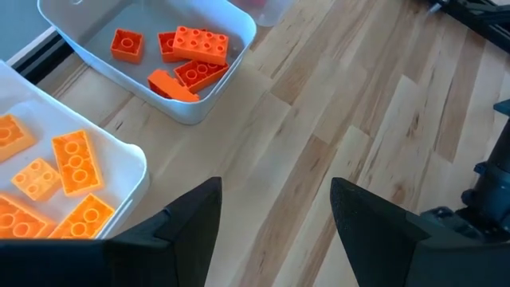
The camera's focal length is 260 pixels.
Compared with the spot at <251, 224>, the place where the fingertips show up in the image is higher.
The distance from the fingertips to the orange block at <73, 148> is 26 centimetres.
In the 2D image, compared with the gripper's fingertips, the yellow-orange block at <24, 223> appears lower.
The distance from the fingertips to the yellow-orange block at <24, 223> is 27 centimetres.
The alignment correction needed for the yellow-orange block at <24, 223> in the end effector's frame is 23 centimetres to the left and 10 centimetres down.
